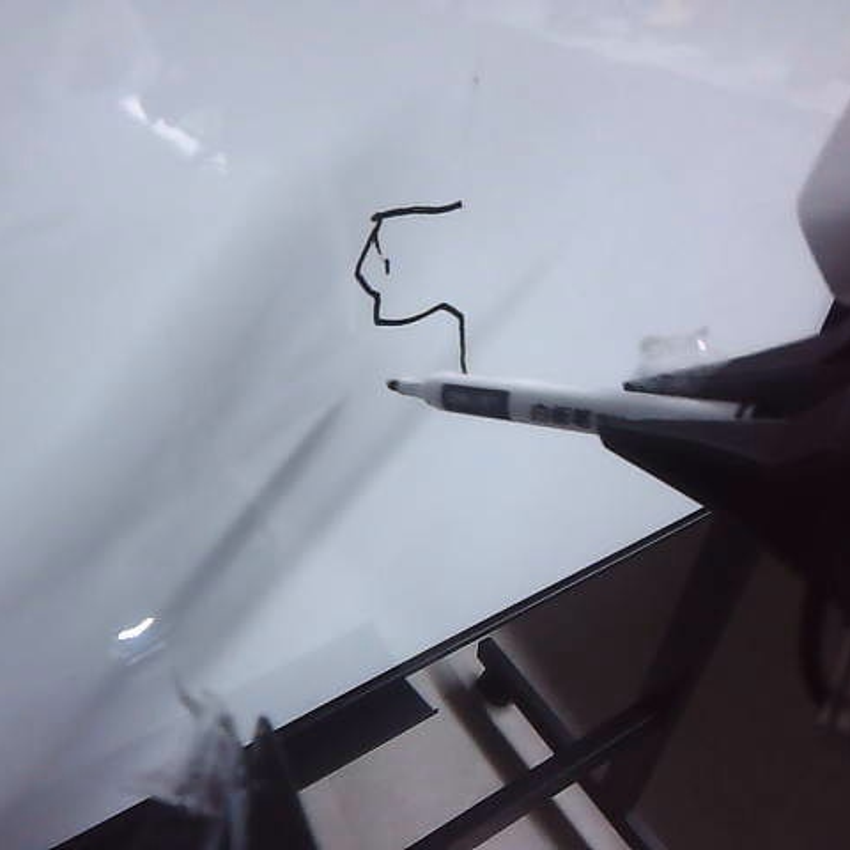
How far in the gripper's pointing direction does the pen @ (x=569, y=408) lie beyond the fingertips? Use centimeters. The pen @ (x=569, y=408): 17.0 centimeters.
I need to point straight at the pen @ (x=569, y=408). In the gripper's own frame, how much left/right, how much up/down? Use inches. Go 3.5 inches to the right and 1.7 inches down.
